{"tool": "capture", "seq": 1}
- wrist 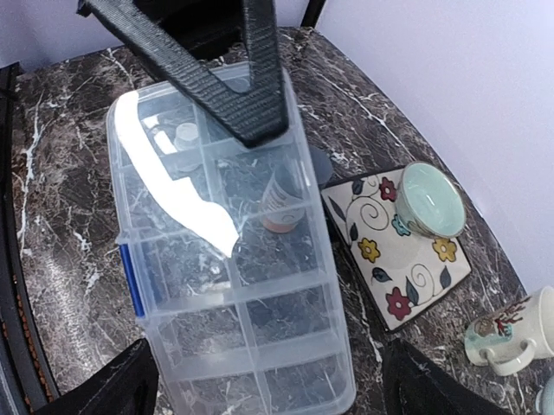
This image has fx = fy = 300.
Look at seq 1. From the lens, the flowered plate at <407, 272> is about 0.363 m away.
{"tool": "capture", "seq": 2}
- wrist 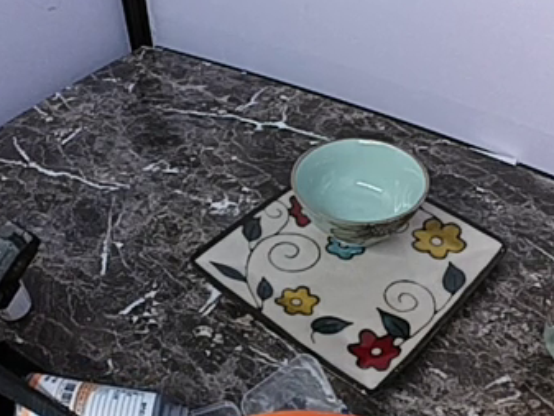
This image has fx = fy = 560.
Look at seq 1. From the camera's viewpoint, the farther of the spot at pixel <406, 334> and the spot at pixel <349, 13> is the spot at pixel <349, 13>.
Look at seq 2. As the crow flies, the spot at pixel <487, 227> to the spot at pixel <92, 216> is 0.406 m.
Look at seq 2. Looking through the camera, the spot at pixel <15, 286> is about 0.330 m away.
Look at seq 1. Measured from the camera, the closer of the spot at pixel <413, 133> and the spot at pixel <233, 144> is the spot at pixel <233, 144>.
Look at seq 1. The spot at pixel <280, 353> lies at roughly 0.089 m from the camera.
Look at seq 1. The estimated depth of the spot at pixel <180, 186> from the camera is 0.090 m.
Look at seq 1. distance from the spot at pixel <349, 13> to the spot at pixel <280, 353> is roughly 0.767 m
